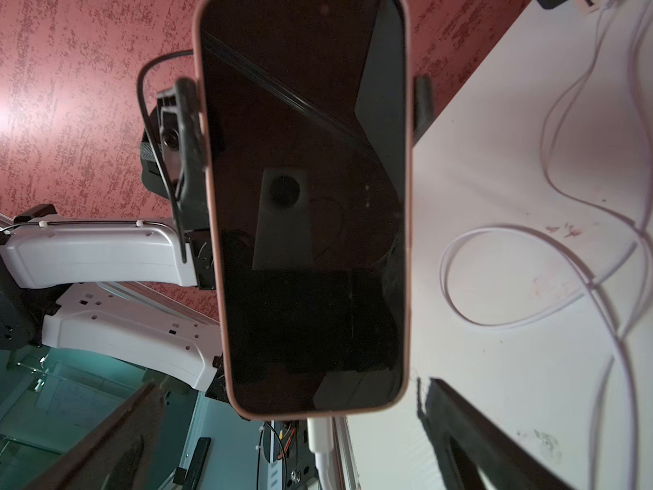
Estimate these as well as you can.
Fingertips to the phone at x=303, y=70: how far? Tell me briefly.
Measured at the fingertips, my distance to the phone at x=303, y=70 is 103mm.
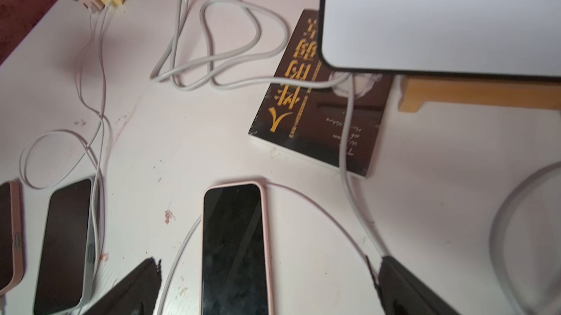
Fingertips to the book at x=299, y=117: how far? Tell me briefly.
Measured at the fingertips, my distance to the book at x=299, y=117 is 213mm.
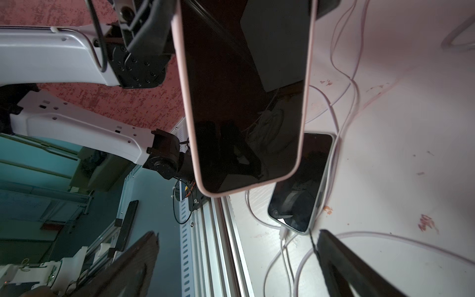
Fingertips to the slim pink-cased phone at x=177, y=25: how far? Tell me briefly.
Measured at the fingertips, my distance to the slim pink-cased phone at x=177, y=25 is 106mm.
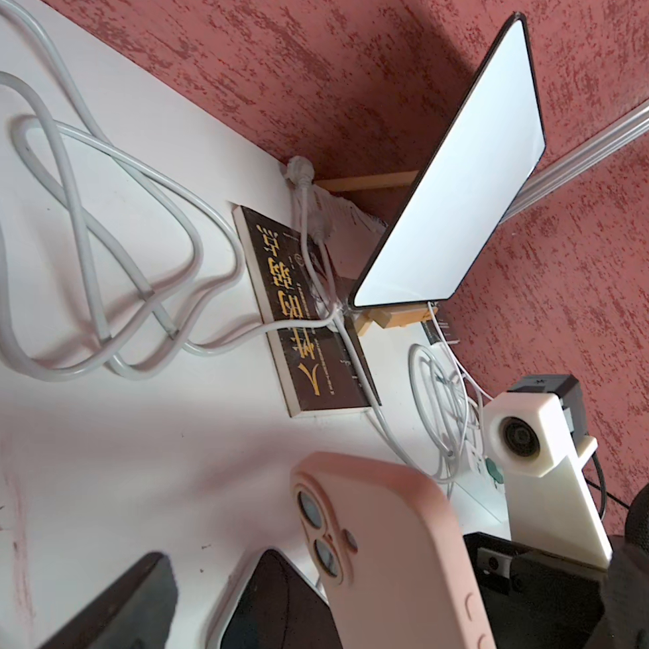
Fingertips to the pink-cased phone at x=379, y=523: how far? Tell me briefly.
Measured at the fingertips, my distance to the pink-cased phone at x=379, y=523 is 33mm.
